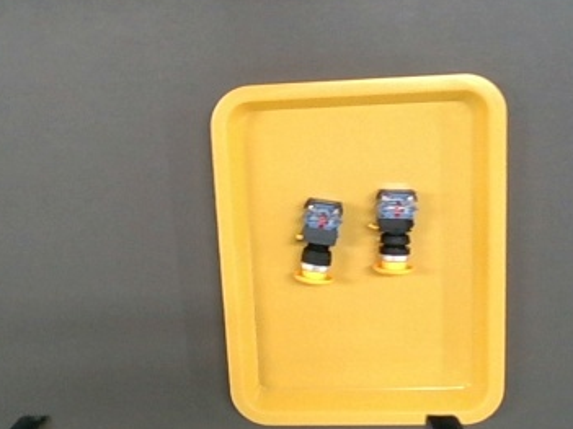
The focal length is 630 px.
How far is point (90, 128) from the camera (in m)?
0.629
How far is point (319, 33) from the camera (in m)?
0.588
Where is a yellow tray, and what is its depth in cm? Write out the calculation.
Position in the image: (368, 348)
Opposite edges: (358, 80), (364, 422)
Size in pixels = √((364 - 358)² + (422 - 80)²) = 342 px
True size ≈ 33.1 cm
Depth = focal length × true size / size in pixels = 630 × 33.1 / 342 = 61.0 cm
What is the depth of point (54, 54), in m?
0.620
